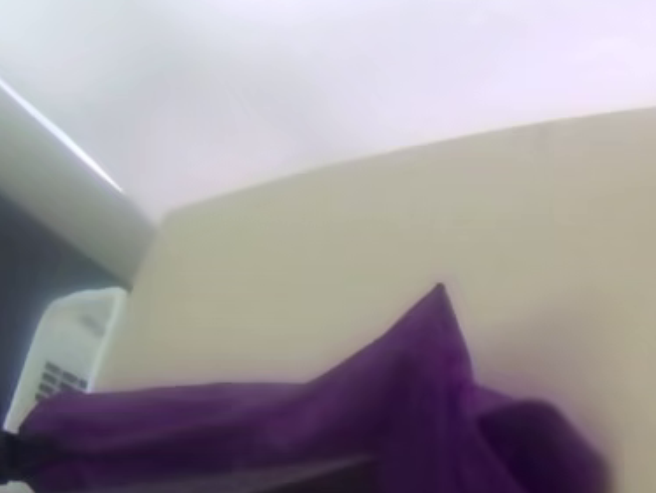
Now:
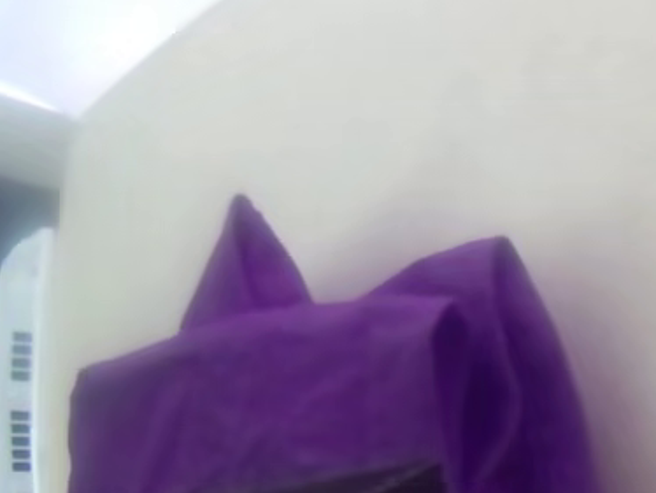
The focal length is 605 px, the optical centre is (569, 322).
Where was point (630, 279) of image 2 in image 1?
[520, 387]
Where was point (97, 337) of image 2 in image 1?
[166, 379]
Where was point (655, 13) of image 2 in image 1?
[558, 259]
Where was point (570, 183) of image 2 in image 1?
[501, 339]
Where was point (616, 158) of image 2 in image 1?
[524, 330]
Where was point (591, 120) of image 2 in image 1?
[517, 310]
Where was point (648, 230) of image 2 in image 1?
[532, 365]
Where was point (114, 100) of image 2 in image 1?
[204, 213]
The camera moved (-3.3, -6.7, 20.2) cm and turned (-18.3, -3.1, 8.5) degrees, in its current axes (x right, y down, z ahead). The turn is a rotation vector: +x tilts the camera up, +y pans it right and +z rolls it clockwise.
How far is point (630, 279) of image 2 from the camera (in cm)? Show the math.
Same point in image 1: (520, 387)
Lens distortion: small
With the camera's turn undone = (520, 387) rotated by (18.3, 3.1, -8.5) degrees = (548, 197)
Shift in x = 548 - 630 = -82 px
Pixels from centre = 548 - 569 = -21 px
Depth = (focal length * move right - pixels from centre * move ahead) / shift = (605 * (-3.3) - (-21) * 20.2) / (-82) = (-1996.5 - (-424.2)) / (-82) = -1572.3 / (-82) = 19.2 cm
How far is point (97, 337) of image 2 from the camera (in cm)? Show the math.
Same point in image 1: (166, 379)
Lens distortion: too large to triangulate
Depth ≈ 36.8 cm
